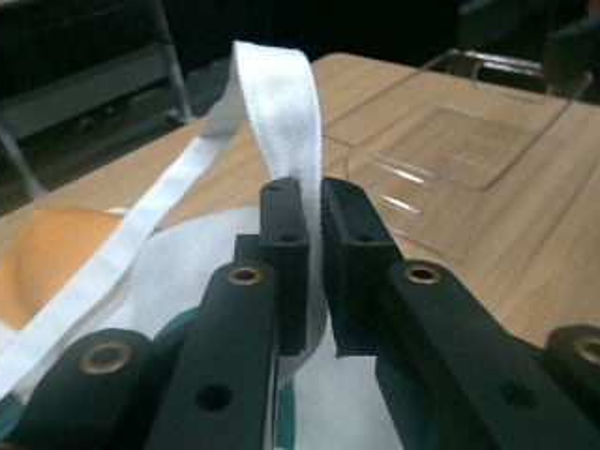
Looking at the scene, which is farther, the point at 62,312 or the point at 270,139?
the point at 62,312

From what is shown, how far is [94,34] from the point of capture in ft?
5.904

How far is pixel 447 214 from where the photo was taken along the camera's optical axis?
403mm

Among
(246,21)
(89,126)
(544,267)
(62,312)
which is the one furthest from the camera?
(246,21)

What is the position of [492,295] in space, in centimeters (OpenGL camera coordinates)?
(15.1, -5.5, -32.7)

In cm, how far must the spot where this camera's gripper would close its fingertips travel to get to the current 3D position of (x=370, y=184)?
35.1

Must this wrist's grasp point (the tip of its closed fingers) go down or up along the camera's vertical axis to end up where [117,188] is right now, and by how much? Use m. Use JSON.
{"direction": "up", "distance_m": 0.039}

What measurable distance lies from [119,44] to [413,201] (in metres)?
1.938

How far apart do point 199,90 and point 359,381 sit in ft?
7.547

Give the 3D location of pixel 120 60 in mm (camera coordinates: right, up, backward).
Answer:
(-752, 690, -1668)

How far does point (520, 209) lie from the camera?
1.318ft

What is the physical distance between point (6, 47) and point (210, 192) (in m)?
1.732

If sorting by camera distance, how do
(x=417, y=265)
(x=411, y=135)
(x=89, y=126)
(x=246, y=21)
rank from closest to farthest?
1. (x=417, y=265)
2. (x=411, y=135)
3. (x=89, y=126)
4. (x=246, y=21)

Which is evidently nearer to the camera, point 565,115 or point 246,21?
point 565,115

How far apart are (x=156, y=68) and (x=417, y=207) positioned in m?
1.705

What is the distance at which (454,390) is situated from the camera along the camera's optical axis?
0.052 meters

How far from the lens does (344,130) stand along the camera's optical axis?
54.3 cm

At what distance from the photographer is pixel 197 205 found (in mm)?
444

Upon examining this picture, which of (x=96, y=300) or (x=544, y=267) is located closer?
(x=96, y=300)

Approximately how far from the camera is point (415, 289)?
0.229ft

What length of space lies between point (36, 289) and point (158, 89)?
215.1 centimetres

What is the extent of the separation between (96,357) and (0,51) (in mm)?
2075

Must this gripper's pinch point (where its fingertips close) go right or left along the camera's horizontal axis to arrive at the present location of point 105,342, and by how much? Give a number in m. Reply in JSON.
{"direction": "left", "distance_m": 0.029}

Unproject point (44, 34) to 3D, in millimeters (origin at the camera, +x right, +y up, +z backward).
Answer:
(-1094, 814, -1677)

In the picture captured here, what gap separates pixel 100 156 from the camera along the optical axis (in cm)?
183.1

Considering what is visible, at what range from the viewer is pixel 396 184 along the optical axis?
17.54 inches

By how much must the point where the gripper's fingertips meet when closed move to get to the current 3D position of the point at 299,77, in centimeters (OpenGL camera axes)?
(0.0, 3.7, -0.7)
